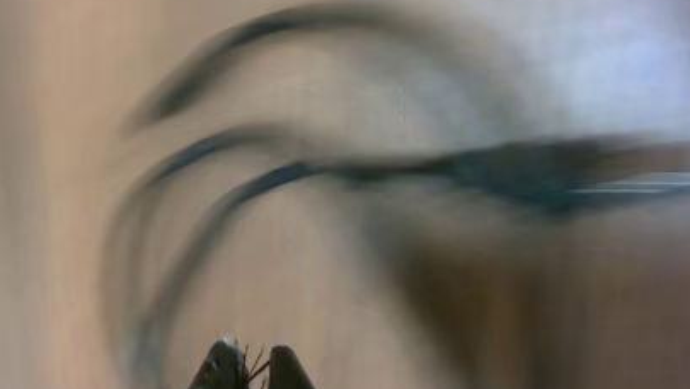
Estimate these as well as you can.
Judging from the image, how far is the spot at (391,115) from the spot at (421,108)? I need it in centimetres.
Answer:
0.8 cm
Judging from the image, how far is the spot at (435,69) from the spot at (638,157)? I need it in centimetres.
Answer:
4.2 cm
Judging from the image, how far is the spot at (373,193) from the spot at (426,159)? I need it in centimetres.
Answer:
1.6 cm
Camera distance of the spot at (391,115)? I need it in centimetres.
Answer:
13.1 cm
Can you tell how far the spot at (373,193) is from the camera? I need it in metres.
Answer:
0.138 m
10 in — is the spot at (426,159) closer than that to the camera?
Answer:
yes
